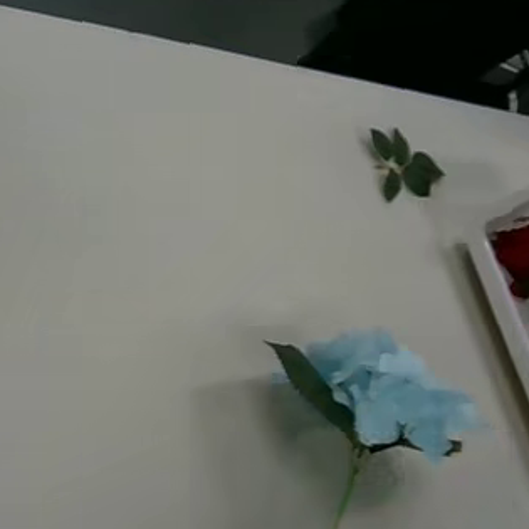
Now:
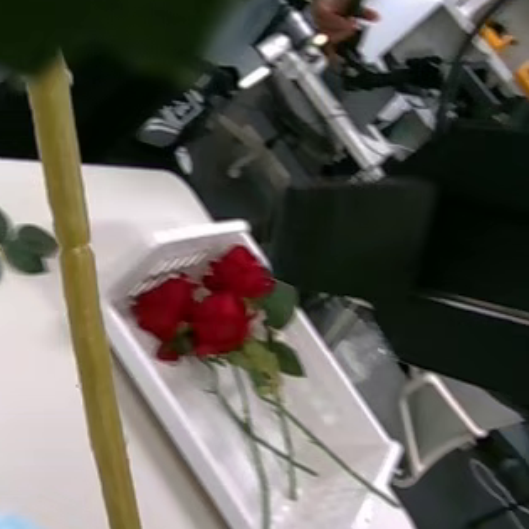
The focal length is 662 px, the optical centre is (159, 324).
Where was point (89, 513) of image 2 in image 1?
hidden
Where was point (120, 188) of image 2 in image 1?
[494, 131]
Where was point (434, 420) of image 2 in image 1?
out of view
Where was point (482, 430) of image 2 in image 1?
out of view
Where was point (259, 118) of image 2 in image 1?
out of view
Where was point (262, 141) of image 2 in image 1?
out of view
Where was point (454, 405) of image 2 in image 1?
out of view
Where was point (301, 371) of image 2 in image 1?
out of view
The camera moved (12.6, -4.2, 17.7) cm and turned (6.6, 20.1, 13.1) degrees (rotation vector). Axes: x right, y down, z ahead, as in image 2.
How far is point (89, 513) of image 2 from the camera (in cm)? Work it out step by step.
In image 1: hidden, so can't triangulate
Depth by eye: about 57.3 cm
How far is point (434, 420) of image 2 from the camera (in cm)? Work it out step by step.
In image 1: out of view, so can't triangulate
Depth by eye: about 183.0 cm
